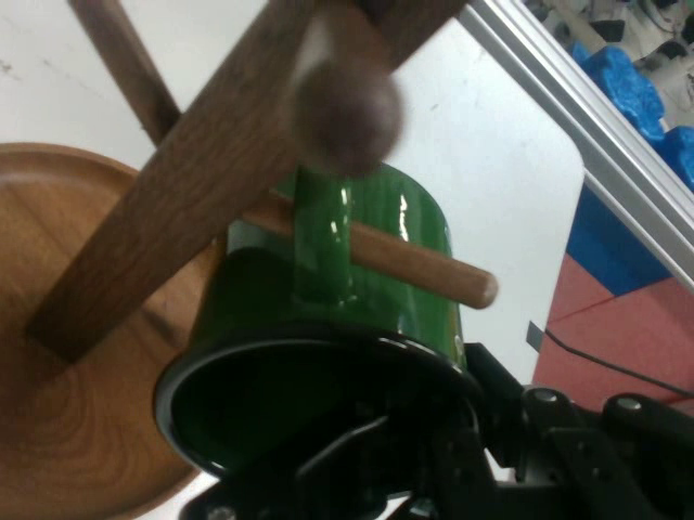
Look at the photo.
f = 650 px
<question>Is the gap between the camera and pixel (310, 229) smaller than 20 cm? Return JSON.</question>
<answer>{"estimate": true}</answer>
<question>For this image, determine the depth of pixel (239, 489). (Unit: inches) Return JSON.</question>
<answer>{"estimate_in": 4.5}</answer>
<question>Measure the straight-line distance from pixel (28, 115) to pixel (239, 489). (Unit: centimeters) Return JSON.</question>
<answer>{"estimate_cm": 23.3}</answer>
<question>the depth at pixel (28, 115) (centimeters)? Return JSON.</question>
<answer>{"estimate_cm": 28.6}</answer>
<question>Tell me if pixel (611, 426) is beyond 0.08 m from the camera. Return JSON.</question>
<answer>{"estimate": true}</answer>
